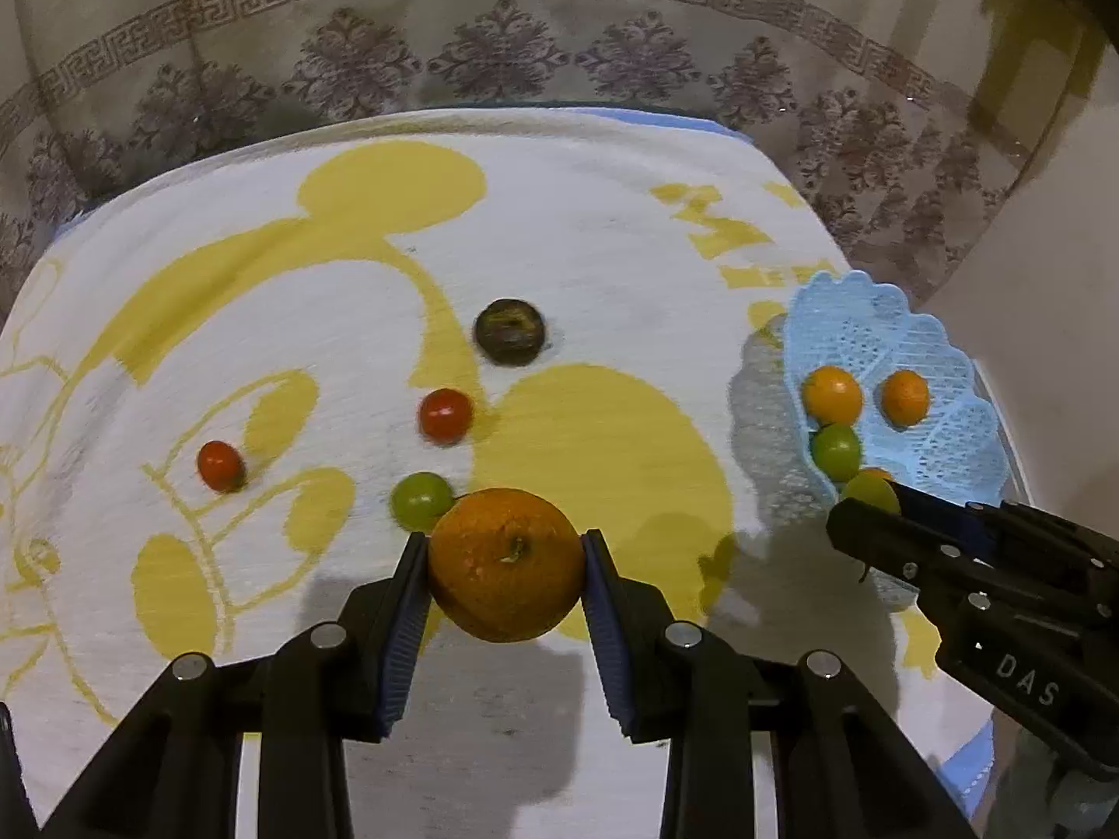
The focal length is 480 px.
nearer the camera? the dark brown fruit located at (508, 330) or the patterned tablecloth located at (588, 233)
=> the dark brown fruit
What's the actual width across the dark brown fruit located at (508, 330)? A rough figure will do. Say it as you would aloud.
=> four centimetres
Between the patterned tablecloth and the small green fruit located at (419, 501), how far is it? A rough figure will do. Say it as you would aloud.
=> twenty-two centimetres
